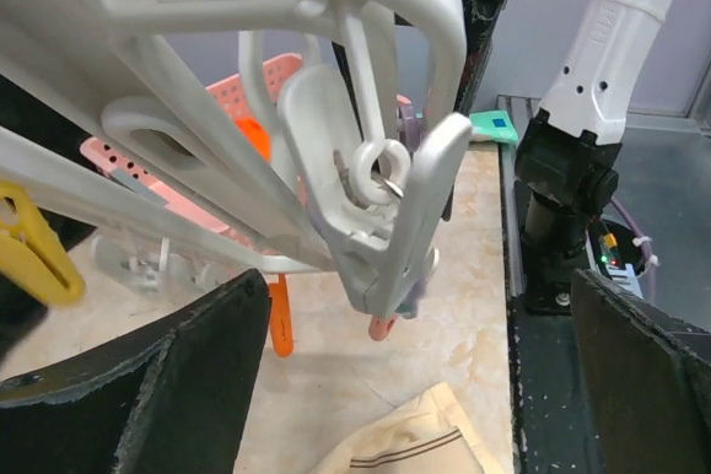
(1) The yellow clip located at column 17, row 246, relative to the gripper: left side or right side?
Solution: left
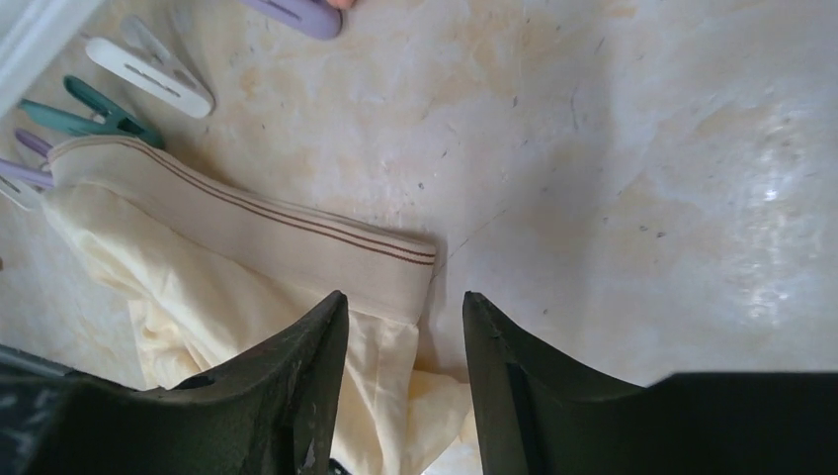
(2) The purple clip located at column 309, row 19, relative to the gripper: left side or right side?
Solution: left
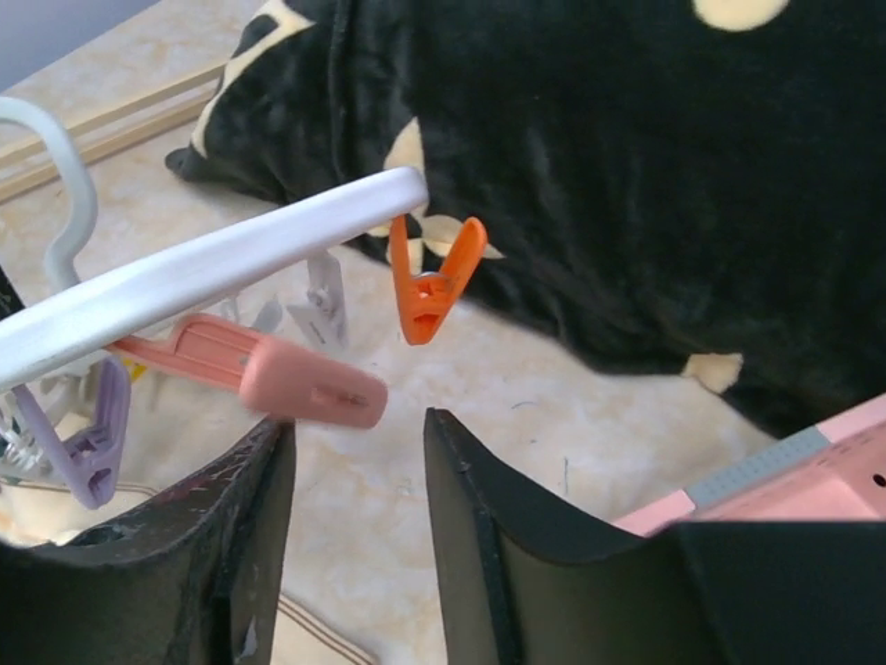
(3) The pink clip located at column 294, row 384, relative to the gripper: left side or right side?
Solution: left
